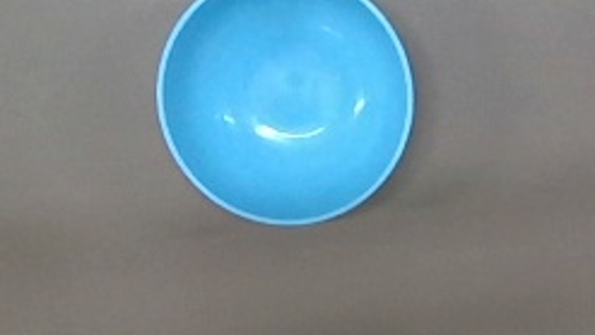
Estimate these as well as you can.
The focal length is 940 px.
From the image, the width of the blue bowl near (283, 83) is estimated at 13.4 centimeters.
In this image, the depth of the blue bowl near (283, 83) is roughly 52.3 centimeters.
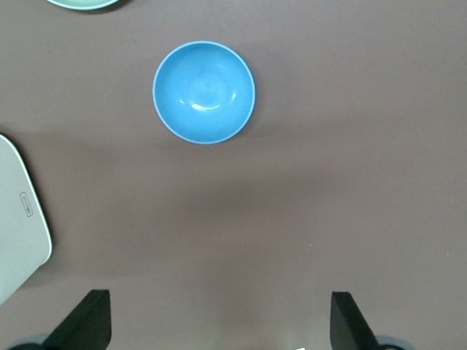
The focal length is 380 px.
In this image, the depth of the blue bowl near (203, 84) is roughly 52.2 centimeters.
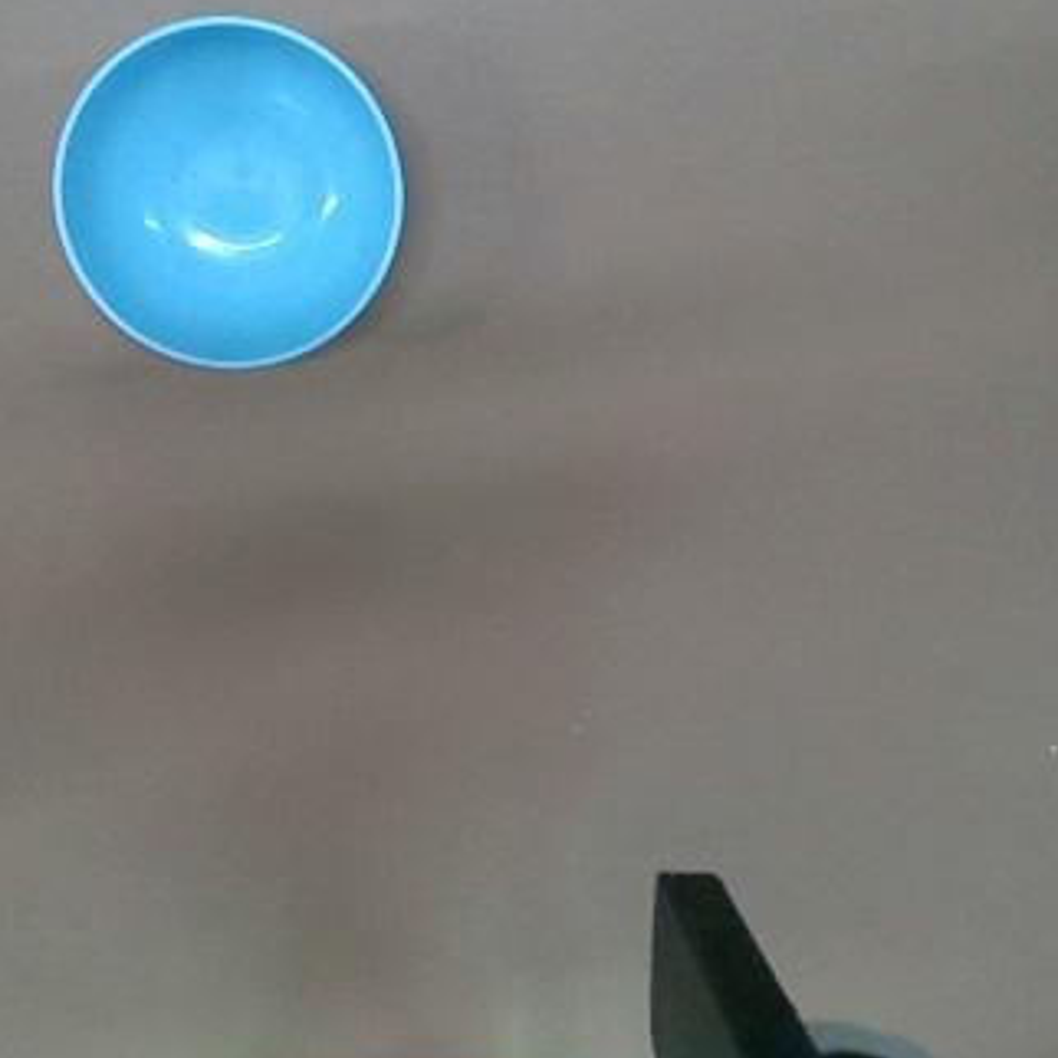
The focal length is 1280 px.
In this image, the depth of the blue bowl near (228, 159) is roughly 52.1 centimeters.
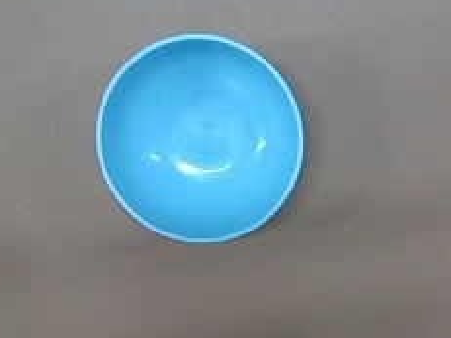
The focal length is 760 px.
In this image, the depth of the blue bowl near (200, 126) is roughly 52.4 centimeters.
